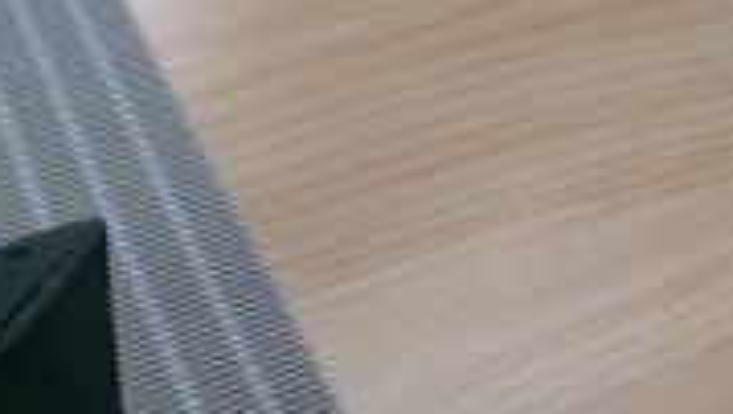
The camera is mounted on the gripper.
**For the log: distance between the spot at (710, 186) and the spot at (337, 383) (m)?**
Roughly 0.114m.

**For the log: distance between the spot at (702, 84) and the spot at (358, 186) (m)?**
Roughly 0.111m.

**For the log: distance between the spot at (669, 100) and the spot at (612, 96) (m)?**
Roughly 0.017m.

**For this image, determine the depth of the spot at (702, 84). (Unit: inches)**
About 9.9in.

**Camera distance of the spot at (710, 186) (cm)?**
Somewhere near 22.4cm.

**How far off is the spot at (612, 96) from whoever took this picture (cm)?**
Its depth is about 24.1cm.

